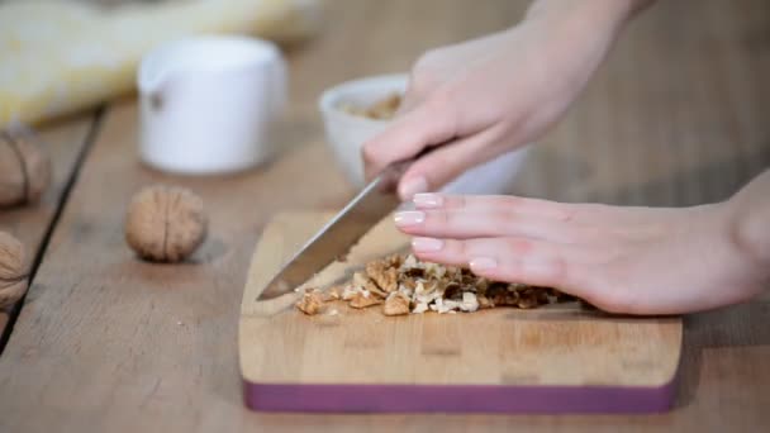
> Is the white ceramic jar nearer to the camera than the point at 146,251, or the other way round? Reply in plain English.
The point at 146,251, I think.
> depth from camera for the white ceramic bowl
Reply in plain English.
Maybe 92.2 centimetres.
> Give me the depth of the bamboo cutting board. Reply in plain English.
Around 75.0 centimetres.
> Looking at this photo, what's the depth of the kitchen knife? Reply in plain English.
82.4 centimetres.
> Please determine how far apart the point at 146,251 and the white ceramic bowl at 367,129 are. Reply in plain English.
That's roughly 14.0 centimetres.
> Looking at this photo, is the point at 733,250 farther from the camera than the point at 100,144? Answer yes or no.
No.
